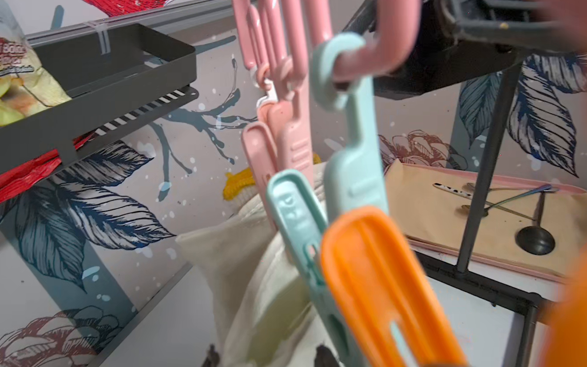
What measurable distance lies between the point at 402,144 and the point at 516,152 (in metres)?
0.222

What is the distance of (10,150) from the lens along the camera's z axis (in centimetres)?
22.4

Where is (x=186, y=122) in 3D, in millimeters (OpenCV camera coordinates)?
(-230, -121, 623)

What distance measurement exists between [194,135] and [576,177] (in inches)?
30.83

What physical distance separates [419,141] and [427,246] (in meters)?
0.286

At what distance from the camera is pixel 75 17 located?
0.404 meters

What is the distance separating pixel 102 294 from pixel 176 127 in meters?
0.324

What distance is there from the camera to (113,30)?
0.386 meters

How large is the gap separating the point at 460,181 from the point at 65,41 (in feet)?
2.526

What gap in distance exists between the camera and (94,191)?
464mm

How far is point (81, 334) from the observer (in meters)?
0.457

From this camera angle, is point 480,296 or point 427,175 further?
point 427,175

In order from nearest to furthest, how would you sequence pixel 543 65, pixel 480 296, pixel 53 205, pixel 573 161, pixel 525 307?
pixel 53 205
pixel 525 307
pixel 480 296
pixel 543 65
pixel 573 161

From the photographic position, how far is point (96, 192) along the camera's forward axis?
467 mm

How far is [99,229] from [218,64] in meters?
0.416

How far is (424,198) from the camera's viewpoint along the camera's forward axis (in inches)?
26.93

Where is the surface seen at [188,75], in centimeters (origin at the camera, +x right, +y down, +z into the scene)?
(-13.8, -13.1, 38.0)

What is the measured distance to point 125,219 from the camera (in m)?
0.517

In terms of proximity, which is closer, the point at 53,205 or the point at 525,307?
the point at 53,205

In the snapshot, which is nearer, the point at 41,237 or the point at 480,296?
the point at 41,237

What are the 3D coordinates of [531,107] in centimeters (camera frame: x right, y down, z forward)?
(45.6, -13.7, 63.2)

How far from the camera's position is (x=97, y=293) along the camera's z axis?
1.572 ft

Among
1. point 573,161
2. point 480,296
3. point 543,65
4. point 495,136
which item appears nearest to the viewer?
point 495,136
